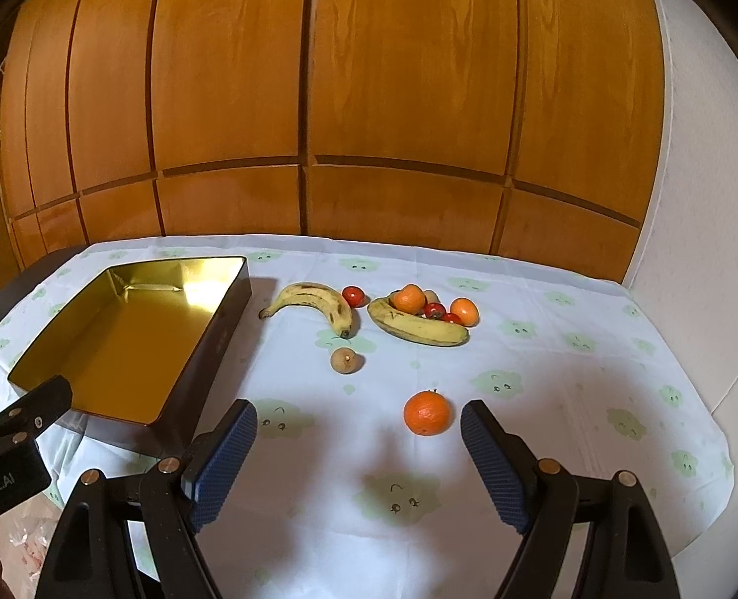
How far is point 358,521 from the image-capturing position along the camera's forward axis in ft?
0.582

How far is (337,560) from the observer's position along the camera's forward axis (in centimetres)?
15.0

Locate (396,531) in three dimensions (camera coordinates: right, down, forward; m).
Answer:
(0.021, 0.164, 0.171)

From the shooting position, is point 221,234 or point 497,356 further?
point 221,234

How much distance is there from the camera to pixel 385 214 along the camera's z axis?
576 mm

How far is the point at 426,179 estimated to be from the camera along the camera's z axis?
1.742 feet

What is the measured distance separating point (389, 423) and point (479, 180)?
0.467m

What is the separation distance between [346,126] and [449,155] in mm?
191

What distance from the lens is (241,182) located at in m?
0.556

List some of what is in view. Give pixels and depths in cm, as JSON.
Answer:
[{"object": "tablecloth", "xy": [538, 418], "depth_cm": 26.5}]

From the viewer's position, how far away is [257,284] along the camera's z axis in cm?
43.5

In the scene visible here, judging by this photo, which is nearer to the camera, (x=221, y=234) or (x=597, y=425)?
(x=597, y=425)

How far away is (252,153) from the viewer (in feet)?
1.712

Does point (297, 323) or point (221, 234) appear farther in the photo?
point (221, 234)

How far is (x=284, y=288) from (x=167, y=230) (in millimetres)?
466

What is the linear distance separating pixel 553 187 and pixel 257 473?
0.652m

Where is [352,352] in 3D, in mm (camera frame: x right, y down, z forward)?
(-16, 53, 306)

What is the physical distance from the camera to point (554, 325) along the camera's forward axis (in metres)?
0.405
